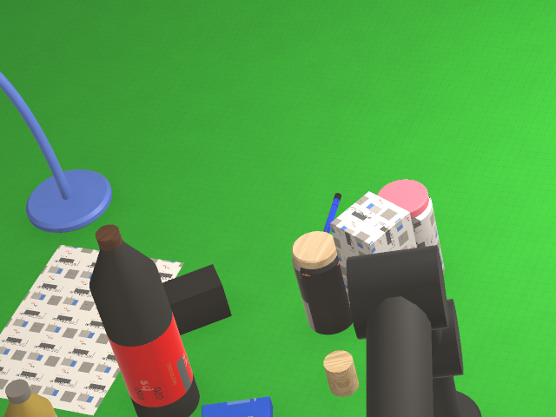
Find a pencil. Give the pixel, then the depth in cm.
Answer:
[332,212], 254.0 cm

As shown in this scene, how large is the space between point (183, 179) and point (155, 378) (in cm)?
50.9

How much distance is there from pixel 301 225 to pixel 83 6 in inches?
30.15

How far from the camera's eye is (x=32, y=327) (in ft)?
8.20

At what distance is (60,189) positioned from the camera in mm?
2659

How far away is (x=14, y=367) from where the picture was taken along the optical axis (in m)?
2.44

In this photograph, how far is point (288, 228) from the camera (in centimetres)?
254.7

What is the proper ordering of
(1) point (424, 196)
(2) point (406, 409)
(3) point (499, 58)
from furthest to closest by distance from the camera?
(3) point (499, 58) → (1) point (424, 196) → (2) point (406, 409)

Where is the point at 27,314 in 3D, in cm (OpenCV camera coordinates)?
(-36.1, 15.2, 252.2)

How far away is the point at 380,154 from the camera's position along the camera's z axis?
8.632 ft

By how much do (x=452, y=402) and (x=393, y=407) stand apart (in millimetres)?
353

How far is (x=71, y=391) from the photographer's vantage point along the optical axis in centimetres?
238.8

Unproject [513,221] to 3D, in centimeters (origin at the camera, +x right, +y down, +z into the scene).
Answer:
(33.2, 1.8, 246.5)

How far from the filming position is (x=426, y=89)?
272.6 centimetres

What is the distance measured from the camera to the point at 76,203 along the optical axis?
265.8 cm

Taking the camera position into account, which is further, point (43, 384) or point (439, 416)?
point (43, 384)

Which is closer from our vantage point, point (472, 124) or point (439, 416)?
point (439, 416)

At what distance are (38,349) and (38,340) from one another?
1.9cm
